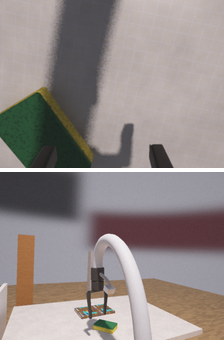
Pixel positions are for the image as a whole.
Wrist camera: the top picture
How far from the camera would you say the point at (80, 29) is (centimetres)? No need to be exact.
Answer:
Depth: 22 centimetres.
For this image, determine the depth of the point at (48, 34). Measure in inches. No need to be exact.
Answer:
The point at (48, 34) sits about 9 inches away.
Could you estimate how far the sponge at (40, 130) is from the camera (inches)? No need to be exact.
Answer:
Roughly 9 inches.
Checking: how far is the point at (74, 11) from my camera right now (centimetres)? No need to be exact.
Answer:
It's roughly 22 centimetres from the lens.
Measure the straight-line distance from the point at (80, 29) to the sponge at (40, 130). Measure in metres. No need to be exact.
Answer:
It's about 0.12 metres.
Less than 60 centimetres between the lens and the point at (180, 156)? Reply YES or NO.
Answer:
YES
